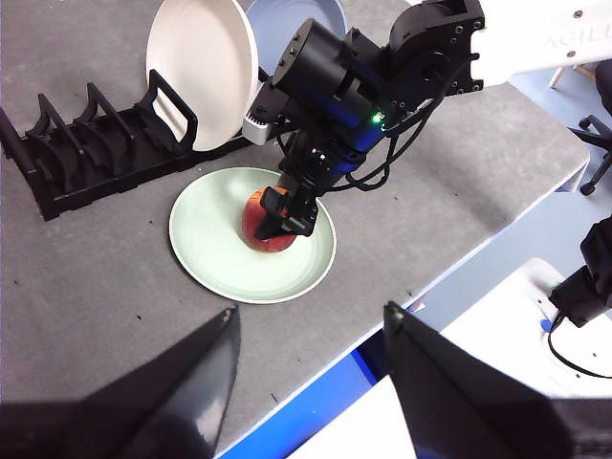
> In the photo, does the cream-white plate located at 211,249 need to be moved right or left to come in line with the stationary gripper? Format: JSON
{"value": "right"}
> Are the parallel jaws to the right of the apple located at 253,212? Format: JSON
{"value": true}
